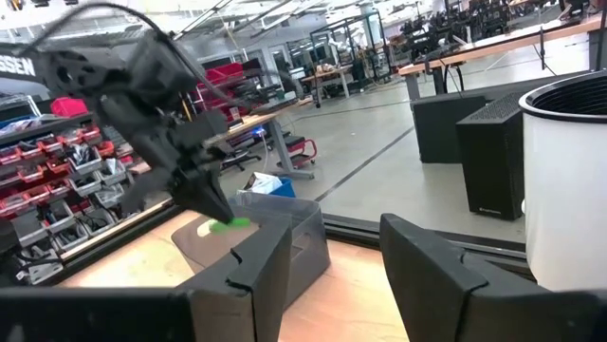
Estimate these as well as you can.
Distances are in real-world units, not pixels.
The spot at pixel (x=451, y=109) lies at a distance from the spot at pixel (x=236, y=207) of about 2.18 m.
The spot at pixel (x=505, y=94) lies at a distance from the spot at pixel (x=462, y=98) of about 0.28 m.
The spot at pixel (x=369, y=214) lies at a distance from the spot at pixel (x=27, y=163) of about 2.21 m.
